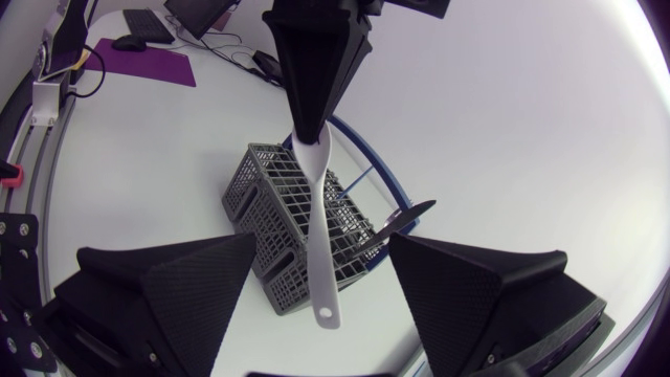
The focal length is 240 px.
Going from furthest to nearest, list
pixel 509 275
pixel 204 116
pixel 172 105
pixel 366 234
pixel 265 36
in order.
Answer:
1. pixel 265 36
2. pixel 204 116
3. pixel 172 105
4. pixel 366 234
5. pixel 509 275

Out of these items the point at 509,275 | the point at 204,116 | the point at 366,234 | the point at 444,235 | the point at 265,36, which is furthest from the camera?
the point at 265,36

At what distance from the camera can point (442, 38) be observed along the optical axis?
2.229 feet

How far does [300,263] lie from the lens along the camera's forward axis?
253 mm

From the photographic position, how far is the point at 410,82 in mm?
766

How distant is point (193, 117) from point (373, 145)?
618 millimetres

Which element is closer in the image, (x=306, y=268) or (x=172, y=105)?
(x=306, y=268)

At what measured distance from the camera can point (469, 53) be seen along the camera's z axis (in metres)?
0.625

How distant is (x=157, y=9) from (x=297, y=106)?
151.3cm

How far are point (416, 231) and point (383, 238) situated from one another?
588 millimetres

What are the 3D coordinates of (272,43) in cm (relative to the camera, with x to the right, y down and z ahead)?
(-32.0, -80.7, 126.2)

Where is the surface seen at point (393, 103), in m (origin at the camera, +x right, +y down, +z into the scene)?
(0.245, -0.266, 0.812)

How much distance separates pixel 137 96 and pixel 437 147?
2.783 ft

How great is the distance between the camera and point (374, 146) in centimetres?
86.1

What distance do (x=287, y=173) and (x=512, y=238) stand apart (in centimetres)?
69.4

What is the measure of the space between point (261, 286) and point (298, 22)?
0.312 meters

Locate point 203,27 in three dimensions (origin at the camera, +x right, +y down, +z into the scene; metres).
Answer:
(-0.442, -0.540, 0.658)

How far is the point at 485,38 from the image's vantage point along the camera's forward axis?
22.79 inches

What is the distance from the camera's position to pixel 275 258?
0.920 feet

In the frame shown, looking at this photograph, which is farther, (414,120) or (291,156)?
(414,120)

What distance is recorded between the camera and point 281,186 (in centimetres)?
28.9

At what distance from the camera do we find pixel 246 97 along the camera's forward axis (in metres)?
0.710

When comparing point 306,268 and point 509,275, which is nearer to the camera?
point 509,275
